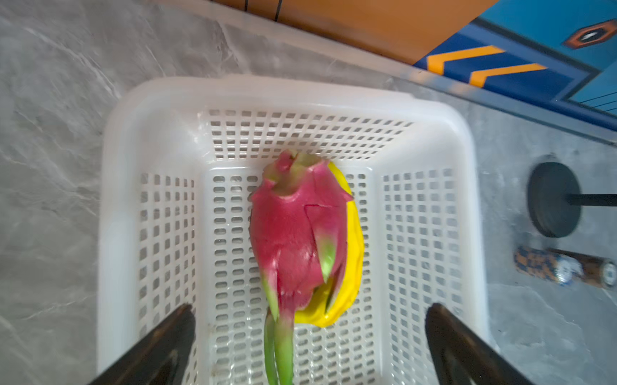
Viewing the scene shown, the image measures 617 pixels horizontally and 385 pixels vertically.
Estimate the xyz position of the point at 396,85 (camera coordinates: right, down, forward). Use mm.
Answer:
(115, -131, 307)

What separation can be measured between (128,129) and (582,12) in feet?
1.356

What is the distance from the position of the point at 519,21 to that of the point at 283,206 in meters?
0.317

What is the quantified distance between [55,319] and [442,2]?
0.445 metres

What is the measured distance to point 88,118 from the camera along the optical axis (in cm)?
21.1

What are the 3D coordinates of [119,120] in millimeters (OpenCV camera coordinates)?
(-100, -36, 128)

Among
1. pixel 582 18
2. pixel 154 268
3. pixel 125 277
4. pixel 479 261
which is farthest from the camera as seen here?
pixel 582 18

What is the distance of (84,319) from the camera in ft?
0.691

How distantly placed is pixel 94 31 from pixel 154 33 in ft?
0.155

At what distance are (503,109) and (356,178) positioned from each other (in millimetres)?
307

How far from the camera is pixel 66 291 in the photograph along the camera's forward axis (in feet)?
0.679

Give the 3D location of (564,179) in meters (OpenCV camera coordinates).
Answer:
(0.412, -0.020, 0.381)

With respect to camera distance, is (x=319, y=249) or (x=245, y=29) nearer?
(x=319, y=249)

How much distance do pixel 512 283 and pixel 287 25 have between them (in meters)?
0.466

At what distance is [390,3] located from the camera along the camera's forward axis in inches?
9.57

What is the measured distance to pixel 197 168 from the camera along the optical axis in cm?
21.3

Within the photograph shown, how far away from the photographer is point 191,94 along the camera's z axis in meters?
0.138

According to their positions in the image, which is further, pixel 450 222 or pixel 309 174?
pixel 450 222

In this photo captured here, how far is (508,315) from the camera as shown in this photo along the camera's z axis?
1.184 ft

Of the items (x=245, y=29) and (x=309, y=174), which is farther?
(x=245, y=29)

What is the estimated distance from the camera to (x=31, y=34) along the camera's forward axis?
0.199 metres

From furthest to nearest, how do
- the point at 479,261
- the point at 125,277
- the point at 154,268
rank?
the point at 479,261 → the point at 154,268 → the point at 125,277

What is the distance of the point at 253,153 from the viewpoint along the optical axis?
22.1cm
